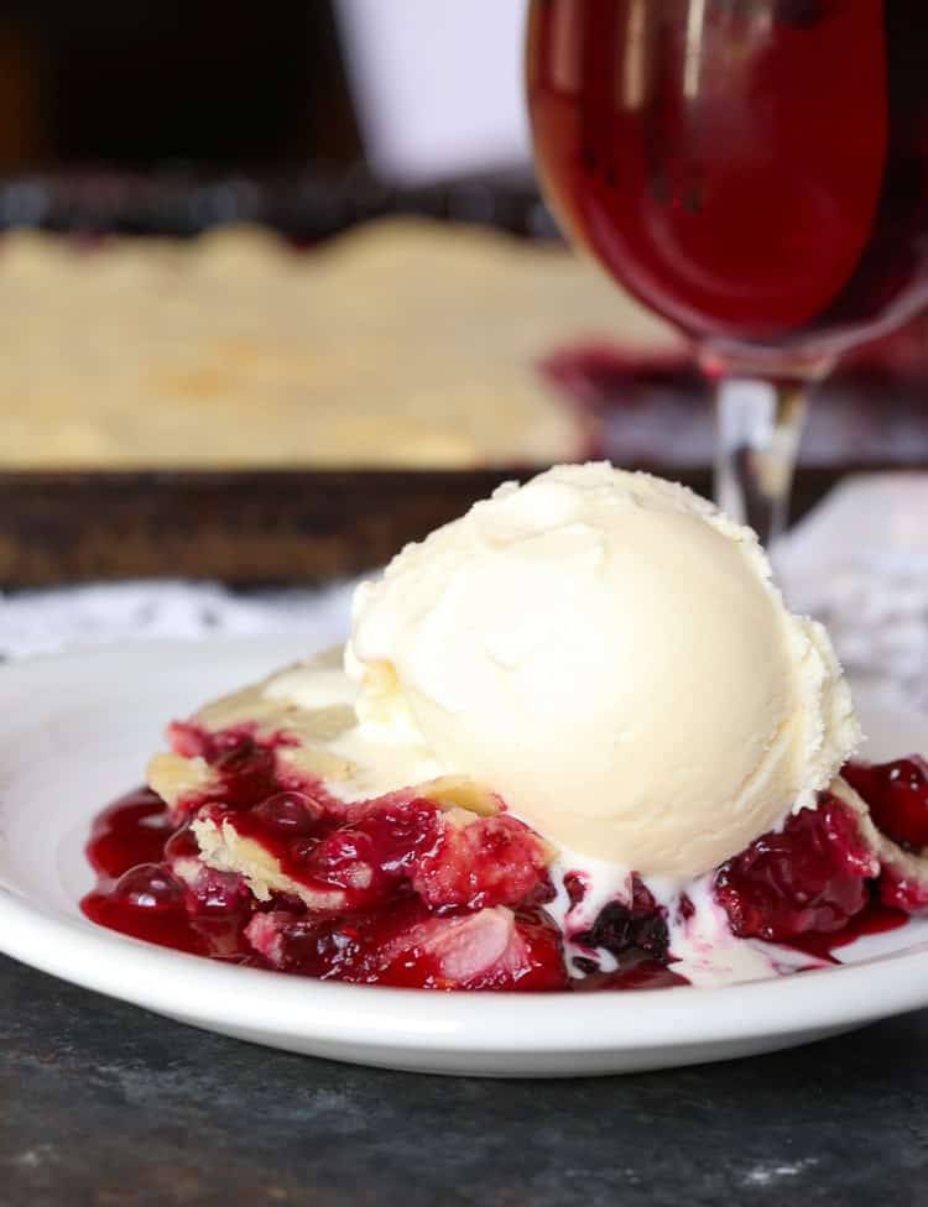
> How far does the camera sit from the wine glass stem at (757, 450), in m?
I'd estimate 0.476 metres.
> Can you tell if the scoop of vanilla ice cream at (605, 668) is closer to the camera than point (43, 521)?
yep
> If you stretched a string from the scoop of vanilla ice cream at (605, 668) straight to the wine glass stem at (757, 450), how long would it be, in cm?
The distance is about 11.9 centimetres.
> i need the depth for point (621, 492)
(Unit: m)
Around 0.385 metres.
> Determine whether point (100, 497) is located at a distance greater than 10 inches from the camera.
yep
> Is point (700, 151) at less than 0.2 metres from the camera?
nope
